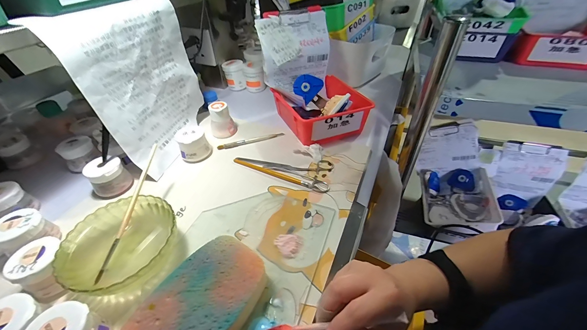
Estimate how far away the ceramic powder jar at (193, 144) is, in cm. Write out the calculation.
Edges: (184, 126), (201, 161)
Physical size across the line of sight ~ 7.1 cm
Apparent size = sqrt((201 - 184)**2 + (161 - 126)**2) = 39 px
Focal length ~ 250 px
Distance from the camera = focal length * physical size / apparent size = 250 * 7.1 / 39 = 45.5 cm
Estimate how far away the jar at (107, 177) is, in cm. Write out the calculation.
Edges: (96, 157), (120, 195)
Physical size across the line of sight ~ 7.1 cm
Apparent size = sqrt((120 - 96)**2 + (195 - 157)**2) = 45 px
Distance from the camera = focal length * physical size / apparent size = 250 * 7.1 / 45 = 39.4 cm
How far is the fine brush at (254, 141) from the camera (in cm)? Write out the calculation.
Edges: (217, 148), (284, 133)
Physical size across the line of sight ~ 13.7 cm
Apparent size = sqrt((284 - 217)**2 + (148 - 133)**2) = 69 px
Distance from the camera = focal length * physical size / apparent size = 250 * 13.7 / 69 = 49.6 cm
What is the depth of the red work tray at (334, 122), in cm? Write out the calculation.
Edges: (282, 119), (371, 99)
Physical size across the line of sight ~ 19.2 cm
Apparent size = sqrt((371 - 282)**2 + (119 - 99)**2) = 91 px
Distance from the camera = focal length * physical size / apparent size = 250 * 19.2 / 91 = 52.7 cm
